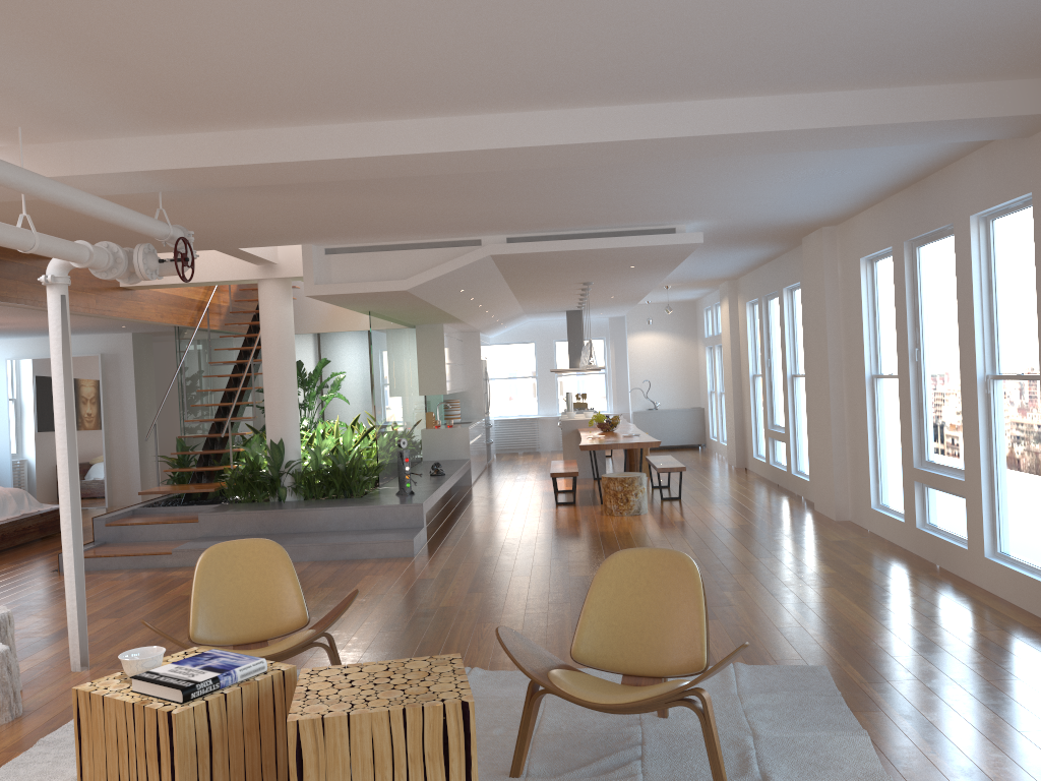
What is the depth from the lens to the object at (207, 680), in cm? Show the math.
Opposite edges: (131, 687), (266, 662)
True size across the line of sight ≈ 46.1 cm
Size in pixels = √((266 − 131)² + (687 − 662)²) = 137 px
Focal length ≈ 900 px
Distance from the camera = focal length × true size ÷ size in pixels = 900 × 46.1 ÷ 137 = 302.8 cm
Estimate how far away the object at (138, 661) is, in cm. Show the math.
Opposite edges: (122, 666), (165, 649)
True size across the line of sight ≈ 15.9 cm
Size in pixels = √((165 − 122)² + (666 − 649)²) = 46 px
Distance from the camera = focal length × true size ÷ size in pixels = 900 × 15.9 ÷ 46 = 311.1 cm
